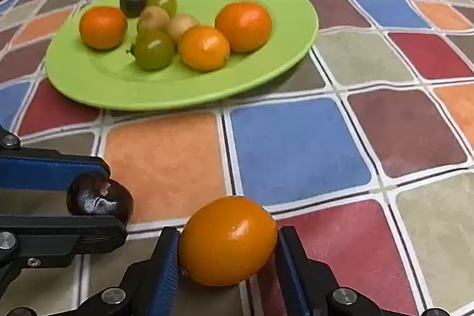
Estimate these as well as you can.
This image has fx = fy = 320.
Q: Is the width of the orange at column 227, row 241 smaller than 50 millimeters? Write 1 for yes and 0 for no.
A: 1
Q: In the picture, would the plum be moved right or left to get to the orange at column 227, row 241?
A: right
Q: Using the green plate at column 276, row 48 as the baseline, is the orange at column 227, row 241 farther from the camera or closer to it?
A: closer
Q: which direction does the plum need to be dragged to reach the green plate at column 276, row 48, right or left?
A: right
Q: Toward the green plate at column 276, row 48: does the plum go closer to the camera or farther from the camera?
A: farther
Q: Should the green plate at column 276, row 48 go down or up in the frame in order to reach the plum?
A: down
